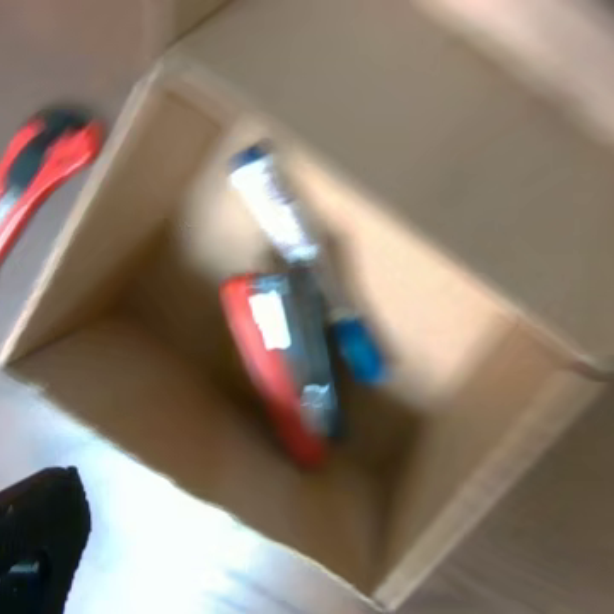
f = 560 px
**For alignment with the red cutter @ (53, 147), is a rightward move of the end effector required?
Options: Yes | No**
No

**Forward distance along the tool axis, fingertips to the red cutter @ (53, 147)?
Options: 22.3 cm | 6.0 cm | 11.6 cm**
22.3 cm

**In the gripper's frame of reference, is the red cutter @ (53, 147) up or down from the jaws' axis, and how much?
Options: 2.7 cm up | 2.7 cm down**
2.7 cm up

